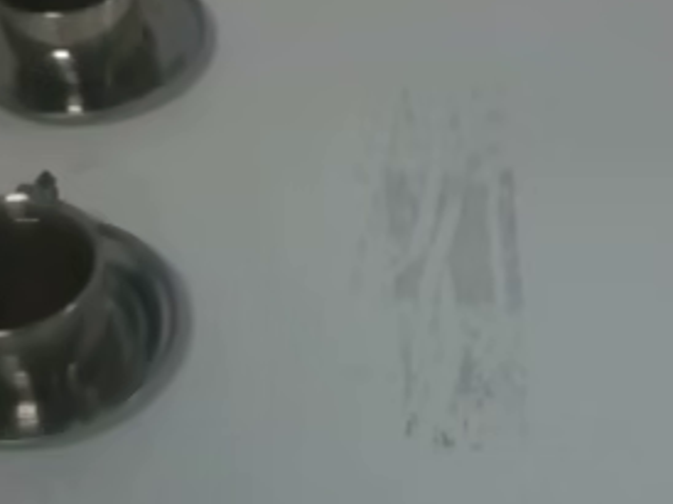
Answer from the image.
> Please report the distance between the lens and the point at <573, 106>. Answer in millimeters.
I'd estimate 546 mm.
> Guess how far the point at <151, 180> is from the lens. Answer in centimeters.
The point at <151, 180> sits about 52.5 cm away.
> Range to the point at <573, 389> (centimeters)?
It's about 45.4 cm away.
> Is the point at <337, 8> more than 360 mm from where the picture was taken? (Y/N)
Y
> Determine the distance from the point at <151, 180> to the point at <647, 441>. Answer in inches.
Somewhere around 7.8 in.
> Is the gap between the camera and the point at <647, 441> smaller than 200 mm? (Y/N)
N
